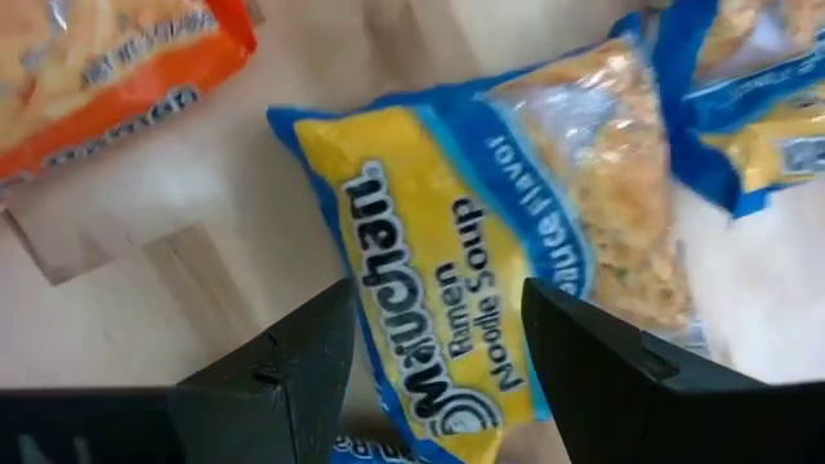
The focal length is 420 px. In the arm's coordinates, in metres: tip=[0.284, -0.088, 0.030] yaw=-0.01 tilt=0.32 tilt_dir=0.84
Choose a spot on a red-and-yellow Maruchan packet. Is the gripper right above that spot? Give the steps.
Red-and-yellow Maruchan packet: pixel (110, 62)
Spot straight below the gripper: (442, 294)
Error right in the image ≈ -0.078 m
Error up in the image ≈ 0.056 m
Image right, in the arm's axes = (cos(yaw), sin(yaw)) = (cos(-0.01), sin(-0.01)) = (1.000, -0.010)
Image up, in the arm's axes = (-sin(yaw), cos(yaw)) = (0.010, 1.000)
Move = error right · image right + error up · image up = -0.078 · (1.000, -0.010) + 0.056 · (0.010, 1.000) = (-0.077, 0.057) m
Target = tip + move = (0.284, -0.088) + (-0.077, 0.057) = (0.207, -0.031) m
Distance to move = √((-0.077)² + 0.057²) = 0.096 m
Lined up (within 0.02 m)? 0.096 ≥ 0.02, so no
